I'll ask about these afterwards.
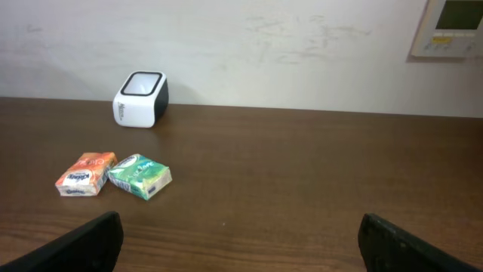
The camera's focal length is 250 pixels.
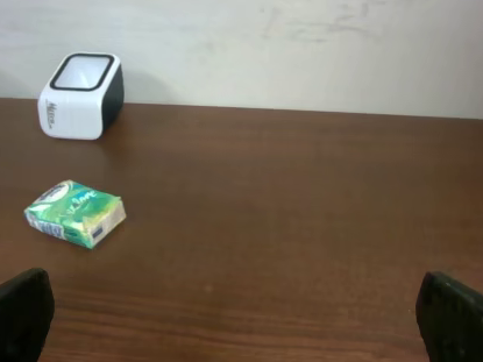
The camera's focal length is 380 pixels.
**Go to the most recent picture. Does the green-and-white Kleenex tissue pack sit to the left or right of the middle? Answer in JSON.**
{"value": "left"}

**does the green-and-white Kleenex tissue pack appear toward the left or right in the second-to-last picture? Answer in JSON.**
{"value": "left"}

